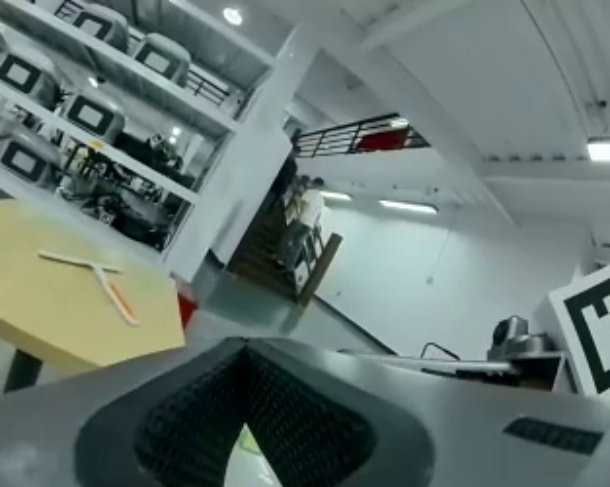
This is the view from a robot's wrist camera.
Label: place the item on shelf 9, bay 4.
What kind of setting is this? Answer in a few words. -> Indoor workshop or lab
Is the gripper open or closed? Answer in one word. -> Closed
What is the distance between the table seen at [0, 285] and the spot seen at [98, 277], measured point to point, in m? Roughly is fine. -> Roughly 0.3 metres.
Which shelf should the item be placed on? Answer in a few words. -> Shelf 9
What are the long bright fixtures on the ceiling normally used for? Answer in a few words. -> Lighting the room
